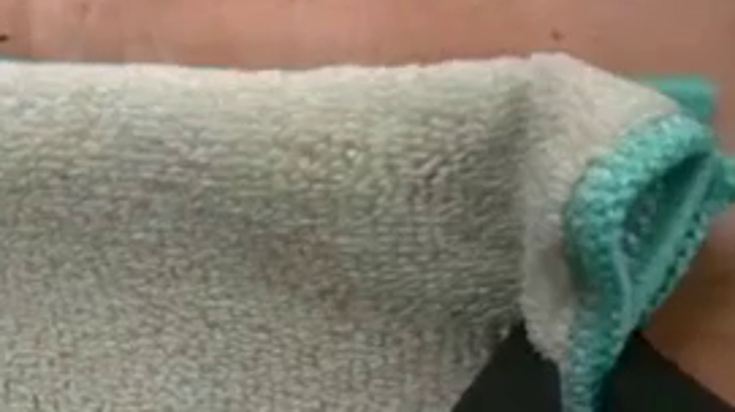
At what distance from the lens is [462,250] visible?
0.098 meters

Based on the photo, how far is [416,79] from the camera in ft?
0.319

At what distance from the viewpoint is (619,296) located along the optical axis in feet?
0.283

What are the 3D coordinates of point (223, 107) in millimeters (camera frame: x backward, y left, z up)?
(-104, 16, 11)

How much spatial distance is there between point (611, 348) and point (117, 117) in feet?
0.206

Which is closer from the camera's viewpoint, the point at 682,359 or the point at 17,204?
the point at 682,359

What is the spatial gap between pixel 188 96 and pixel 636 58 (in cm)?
5.1

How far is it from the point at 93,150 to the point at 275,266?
0.026 m

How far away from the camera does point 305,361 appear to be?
0.356ft

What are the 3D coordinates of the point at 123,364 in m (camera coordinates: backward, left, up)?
(-0.117, 0.030, -0.020)

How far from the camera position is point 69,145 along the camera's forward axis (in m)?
0.110

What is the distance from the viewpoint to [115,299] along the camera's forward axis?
0.116 meters

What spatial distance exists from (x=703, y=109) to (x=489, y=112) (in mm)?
23

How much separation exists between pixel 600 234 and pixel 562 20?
0.024 metres

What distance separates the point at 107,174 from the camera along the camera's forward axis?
0.361ft

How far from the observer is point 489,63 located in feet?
0.311

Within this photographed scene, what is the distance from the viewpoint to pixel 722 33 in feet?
0.285

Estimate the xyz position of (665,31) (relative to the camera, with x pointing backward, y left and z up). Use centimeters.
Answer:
(-8.9, -3.1, 1.8)

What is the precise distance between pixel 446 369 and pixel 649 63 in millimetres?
42
